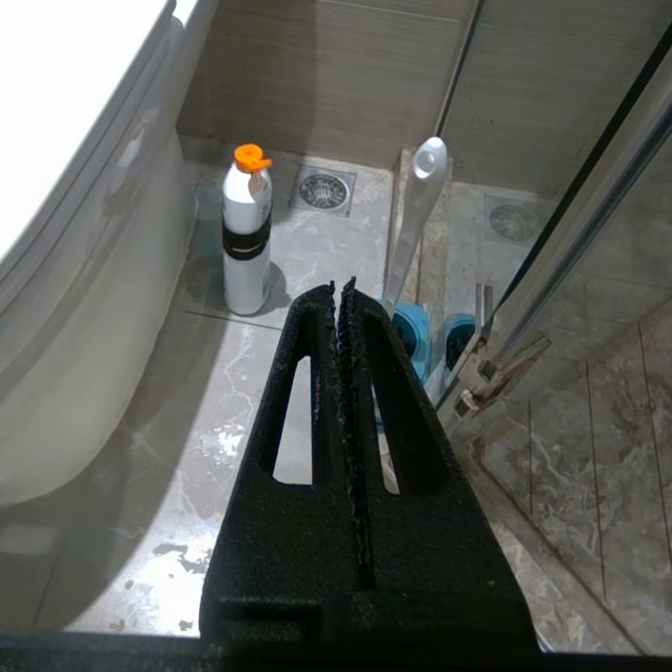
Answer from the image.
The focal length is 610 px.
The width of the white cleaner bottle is 52 millimetres.
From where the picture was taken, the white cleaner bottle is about 654 millimetres away.
